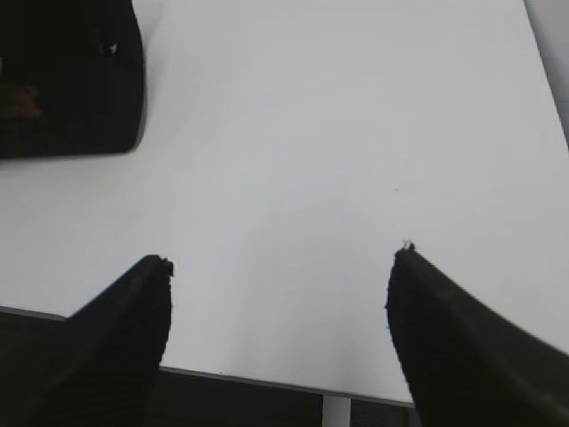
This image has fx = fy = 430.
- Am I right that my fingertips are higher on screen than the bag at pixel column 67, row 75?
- No.
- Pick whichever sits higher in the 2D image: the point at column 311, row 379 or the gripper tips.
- The gripper tips.
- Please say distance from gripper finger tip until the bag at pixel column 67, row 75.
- 11.2in.
